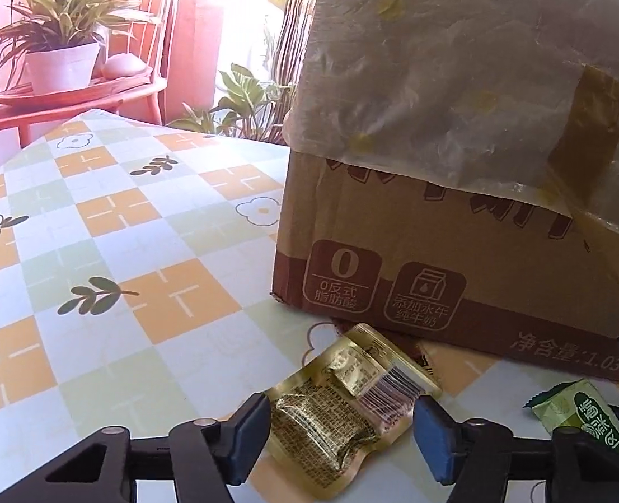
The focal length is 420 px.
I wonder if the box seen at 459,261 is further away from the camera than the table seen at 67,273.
no
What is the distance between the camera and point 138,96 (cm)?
From where the picture was taken, point 138,96 is about 73.4 centimeters away.
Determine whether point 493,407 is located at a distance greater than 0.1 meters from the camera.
yes
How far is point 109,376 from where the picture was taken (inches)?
Along the camera's viewing axis, point 109,376 is 7.1 inches out.
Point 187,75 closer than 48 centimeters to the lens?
no
